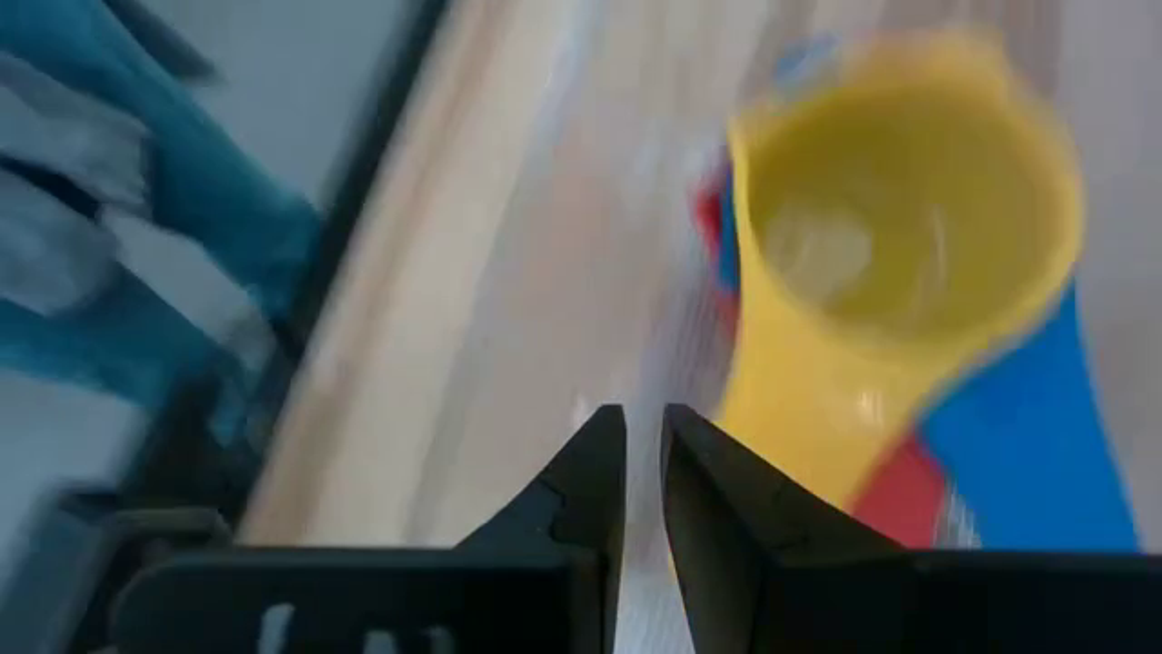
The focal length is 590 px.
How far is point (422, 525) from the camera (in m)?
0.202
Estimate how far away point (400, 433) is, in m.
0.211
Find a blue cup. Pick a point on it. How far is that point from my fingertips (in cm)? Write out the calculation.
Where the fingertips would meet: pixel (647, 432), depth ≈ 10.9 cm
Blue cup: pixel (1026, 427), depth ≈ 12.7 cm
Ahead = object depth − fingertip depth = 12.7 − 10.9 = 1.8 cm
Right of the fingertips ≈ 8.4 cm
Down from the fingertips ≈ 0.2 cm
Total distance = √(ahead² + right² + down²) = √(1.8² + 8.4² + 0.2²) = 8.6 cm
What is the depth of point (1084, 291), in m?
0.187
